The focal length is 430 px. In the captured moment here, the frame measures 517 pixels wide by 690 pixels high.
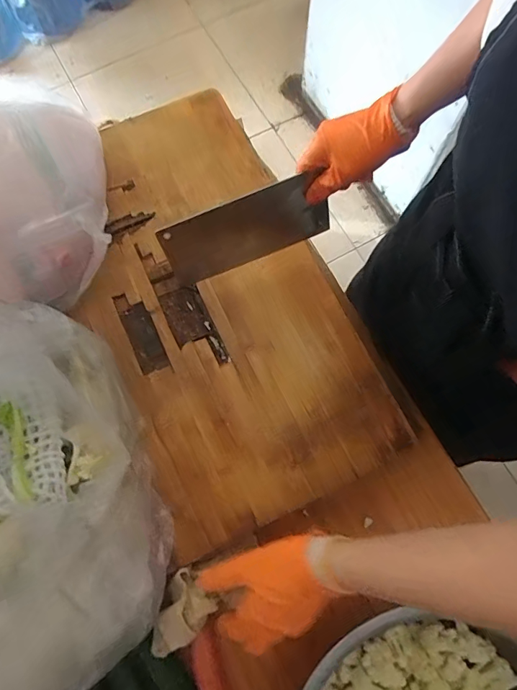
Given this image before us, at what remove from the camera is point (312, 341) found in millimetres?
609

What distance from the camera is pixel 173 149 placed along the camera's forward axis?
715 mm

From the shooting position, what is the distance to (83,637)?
1.303ft

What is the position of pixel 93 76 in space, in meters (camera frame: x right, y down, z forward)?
(-0.701, -1.143, 1.830)

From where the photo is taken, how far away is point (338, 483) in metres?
0.56

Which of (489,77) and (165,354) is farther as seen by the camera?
(165,354)

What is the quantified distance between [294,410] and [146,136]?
0.51 metres

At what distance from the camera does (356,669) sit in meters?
0.52

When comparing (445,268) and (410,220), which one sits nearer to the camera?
(445,268)

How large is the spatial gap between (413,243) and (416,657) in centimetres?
49.9

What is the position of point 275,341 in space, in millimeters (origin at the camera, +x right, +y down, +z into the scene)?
(24, -6, 609)

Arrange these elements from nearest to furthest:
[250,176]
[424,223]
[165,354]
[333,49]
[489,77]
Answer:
[489,77] < [424,223] < [165,354] < [250,176] < [333,49]

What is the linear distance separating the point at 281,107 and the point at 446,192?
1.56m

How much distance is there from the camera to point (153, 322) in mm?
630

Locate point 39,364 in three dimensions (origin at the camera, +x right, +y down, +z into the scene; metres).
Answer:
(-0.254, 0.022, 0.497)

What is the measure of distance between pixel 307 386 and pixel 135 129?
514mm

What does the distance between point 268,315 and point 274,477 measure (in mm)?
224

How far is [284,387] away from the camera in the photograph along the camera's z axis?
60.0 centimetres

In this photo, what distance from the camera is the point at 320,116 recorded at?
5.729ft

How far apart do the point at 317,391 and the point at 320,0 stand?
137.6cm

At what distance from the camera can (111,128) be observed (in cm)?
71.4

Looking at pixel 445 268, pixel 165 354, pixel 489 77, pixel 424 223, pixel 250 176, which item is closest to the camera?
pixel 489 77

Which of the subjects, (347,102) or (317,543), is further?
(347,102)
